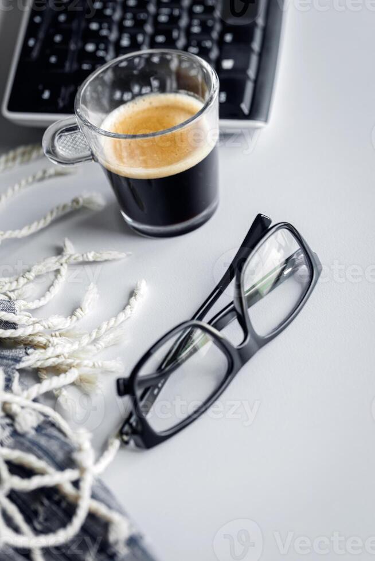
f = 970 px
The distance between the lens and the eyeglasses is 45 centimeters.
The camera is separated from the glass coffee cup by 45 centimeters.
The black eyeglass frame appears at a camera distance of 44 centimeters.
